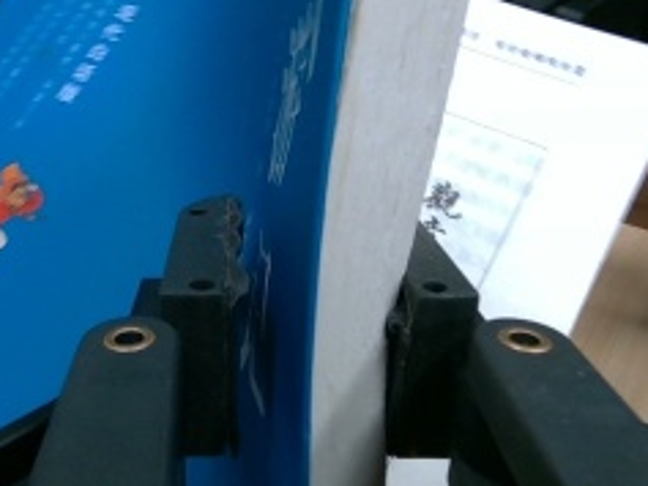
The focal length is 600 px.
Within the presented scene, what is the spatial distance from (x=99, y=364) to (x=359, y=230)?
3.6cm

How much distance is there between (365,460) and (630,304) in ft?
1.11

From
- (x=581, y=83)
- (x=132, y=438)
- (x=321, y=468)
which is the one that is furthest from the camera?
(x=581, y=83)

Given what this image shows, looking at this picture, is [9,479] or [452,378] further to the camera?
[452,378]

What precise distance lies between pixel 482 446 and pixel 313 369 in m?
0.02

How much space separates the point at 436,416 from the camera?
0.09 meters

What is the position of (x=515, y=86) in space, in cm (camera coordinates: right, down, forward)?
(5.7, -4.7, 18.9)

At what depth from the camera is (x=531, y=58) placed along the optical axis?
192 millimetres

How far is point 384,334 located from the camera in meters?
0.08

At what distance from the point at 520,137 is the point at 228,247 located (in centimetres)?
12.0

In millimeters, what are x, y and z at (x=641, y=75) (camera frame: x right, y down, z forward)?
(95, -51, 193)

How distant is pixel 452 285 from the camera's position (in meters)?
0.08

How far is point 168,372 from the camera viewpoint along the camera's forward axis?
6.7 centimetres

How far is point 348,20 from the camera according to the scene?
0.233ft

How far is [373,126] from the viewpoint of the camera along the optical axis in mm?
75

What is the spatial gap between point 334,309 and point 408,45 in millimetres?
35

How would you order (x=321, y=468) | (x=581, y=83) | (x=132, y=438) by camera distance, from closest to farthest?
(x=132, y=438), (x=321, y=468), (x=581, y=83)

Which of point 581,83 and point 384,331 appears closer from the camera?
point 384,331

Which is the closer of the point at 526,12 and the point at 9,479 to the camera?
the point at 9,479

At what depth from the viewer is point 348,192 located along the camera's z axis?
74 millimetres

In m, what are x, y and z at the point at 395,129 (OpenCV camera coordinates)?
(0.009, -0.014, 0.078)

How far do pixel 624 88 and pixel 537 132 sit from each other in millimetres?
31

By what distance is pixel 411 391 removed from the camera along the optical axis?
0.08 m
